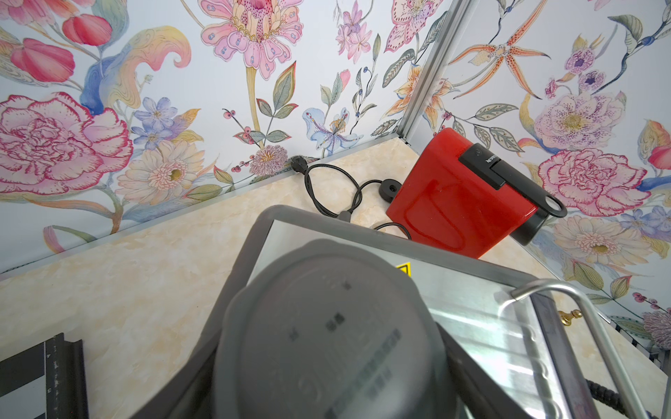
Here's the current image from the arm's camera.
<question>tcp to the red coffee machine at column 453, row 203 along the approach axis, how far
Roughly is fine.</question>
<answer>Approx. 30 centimeters</answer>
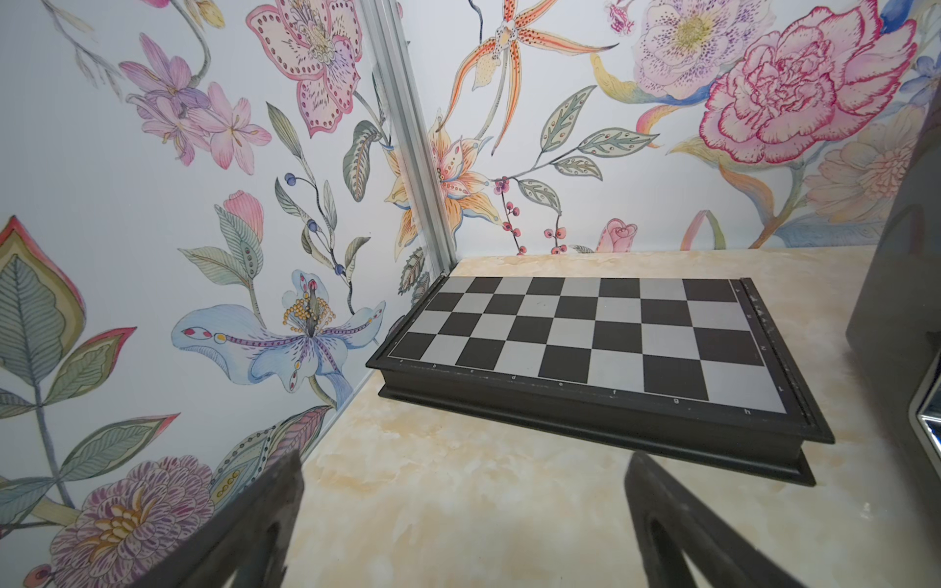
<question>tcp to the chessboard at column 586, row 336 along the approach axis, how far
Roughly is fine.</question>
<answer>Approx. 17 centimeters</answer>
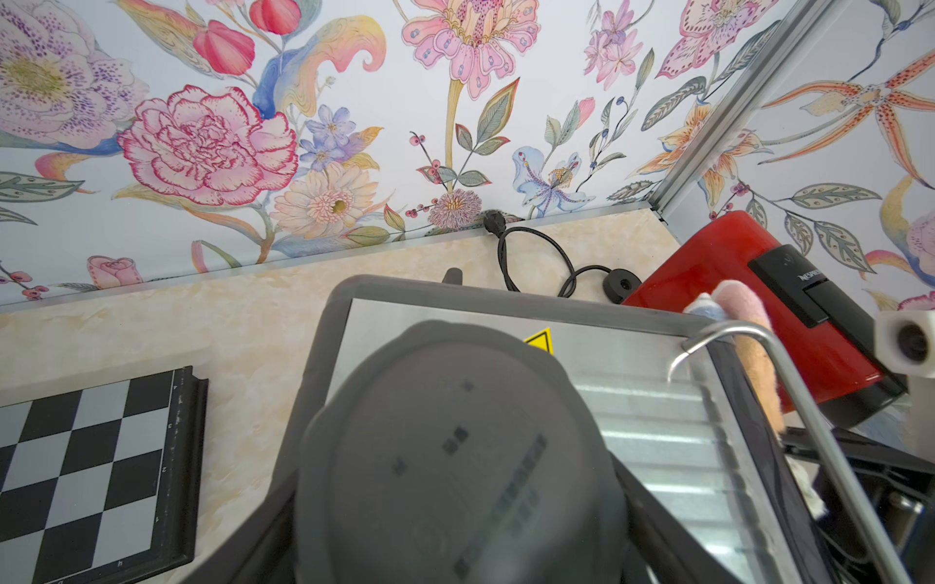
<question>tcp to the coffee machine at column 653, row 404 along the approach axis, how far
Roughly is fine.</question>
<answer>Approx. 4 centimeters</answer>
